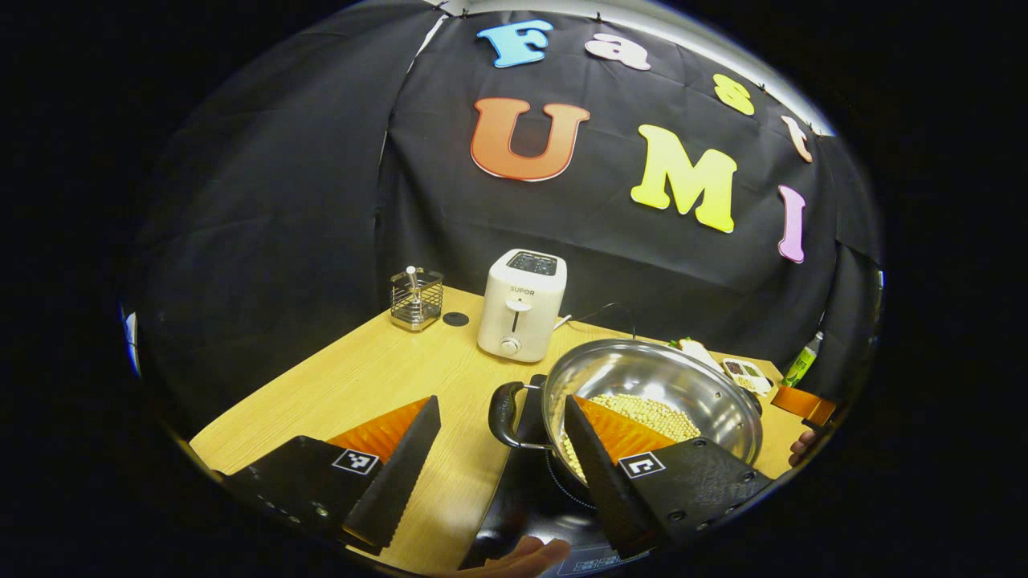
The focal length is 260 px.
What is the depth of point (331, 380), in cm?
26.5
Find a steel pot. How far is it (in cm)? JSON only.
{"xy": [612, 366], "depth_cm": 29.3}
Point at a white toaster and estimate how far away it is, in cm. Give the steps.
Pixel: (526, 282)
Edge pixels: (484, 297), (558, 312)
Span in pixels = √((558 - 484)² + (312 - 297)²) = 76 px
Actual span ≈ 11.7 cm
Depth = focal length · actual span / span in pixels = 260 · 11.7 / 76 = 40.0 cm
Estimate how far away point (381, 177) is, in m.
0.64
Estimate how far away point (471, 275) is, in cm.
72.8
